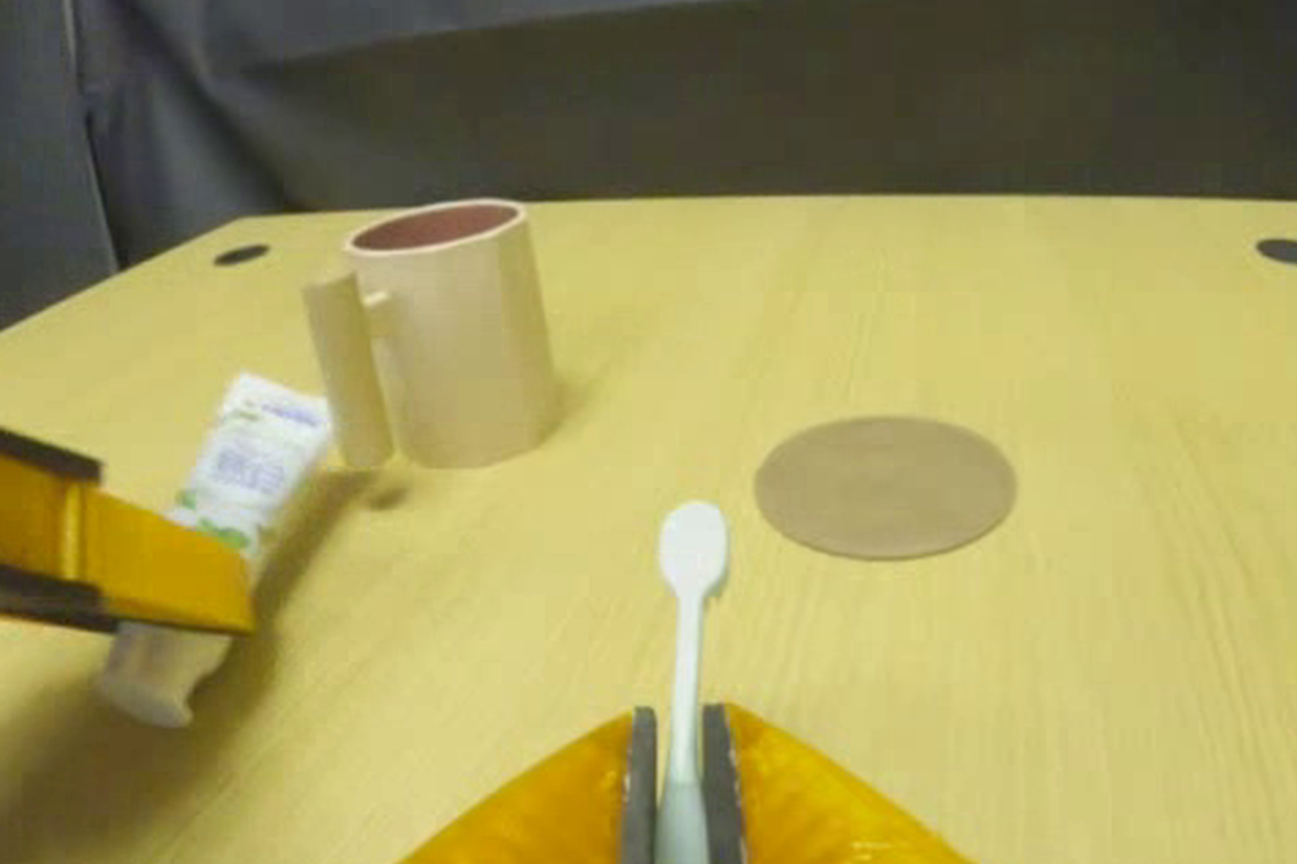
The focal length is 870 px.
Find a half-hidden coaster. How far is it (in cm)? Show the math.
Pixel: (886, 486)
Opposite edges: (756, 487), (1014, 487)
Size in the image = 1014 − 756 = 258 px
Real size ≈ 9.6 cm
Depth = focal length × real size ÷ size in the image = 870 × 9.6 ÷ 258 = 32.4 cm
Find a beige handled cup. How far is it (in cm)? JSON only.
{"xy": [426, 303], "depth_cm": 32.4}
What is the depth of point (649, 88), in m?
0.71
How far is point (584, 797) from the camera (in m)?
0.11
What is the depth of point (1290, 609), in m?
0.21
